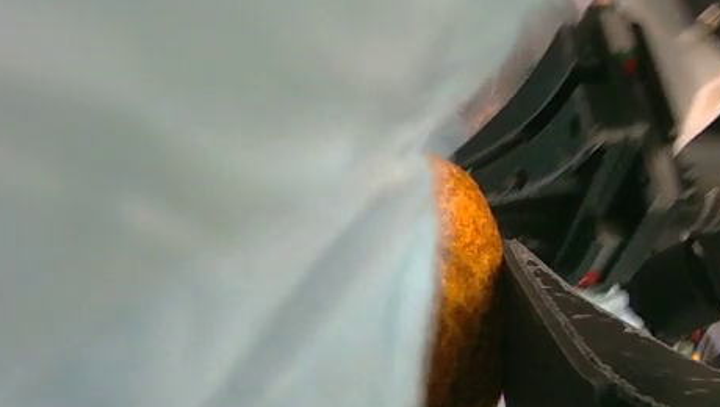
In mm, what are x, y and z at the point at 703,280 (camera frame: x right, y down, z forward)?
(234, 53, 452)

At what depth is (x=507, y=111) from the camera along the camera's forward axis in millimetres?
251

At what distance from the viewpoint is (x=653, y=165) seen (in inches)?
8.04

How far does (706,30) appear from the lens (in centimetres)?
17.2

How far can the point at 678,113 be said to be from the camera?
0.648 ft

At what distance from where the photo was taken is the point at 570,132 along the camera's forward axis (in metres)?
0.215

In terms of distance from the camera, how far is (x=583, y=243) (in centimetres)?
24.5

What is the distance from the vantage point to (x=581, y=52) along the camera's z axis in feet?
0.708

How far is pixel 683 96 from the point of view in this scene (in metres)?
0.193
